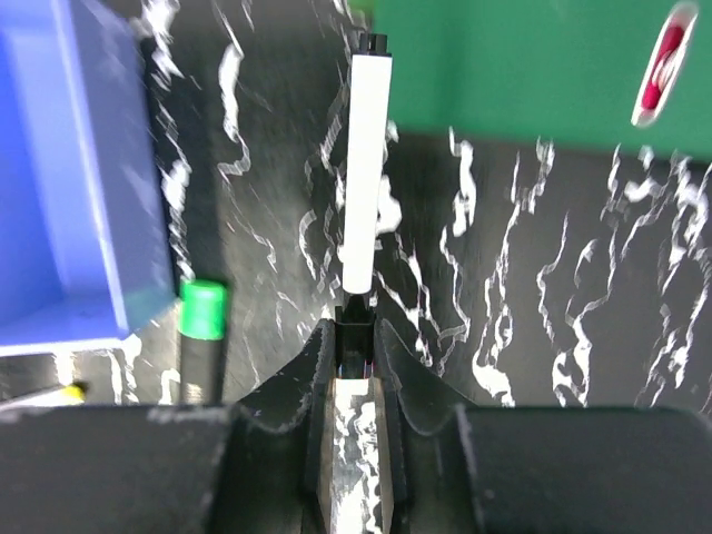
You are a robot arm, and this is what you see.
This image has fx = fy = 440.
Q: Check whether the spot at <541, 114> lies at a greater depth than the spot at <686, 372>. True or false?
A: False
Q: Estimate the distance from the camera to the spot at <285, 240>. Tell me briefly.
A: It's 0.276 m away.
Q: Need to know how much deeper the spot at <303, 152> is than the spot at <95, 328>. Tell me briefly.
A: The spot at <303, 152> is 0.042 m farther back.
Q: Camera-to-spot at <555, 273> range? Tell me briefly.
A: Roughly 0.280 m.
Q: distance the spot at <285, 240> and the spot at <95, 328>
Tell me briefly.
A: roughly 0.115 m
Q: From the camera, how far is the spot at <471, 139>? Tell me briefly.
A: Its depth is about 0.261 m.
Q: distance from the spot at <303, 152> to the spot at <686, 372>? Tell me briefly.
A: Around 0.296 m, point to point.
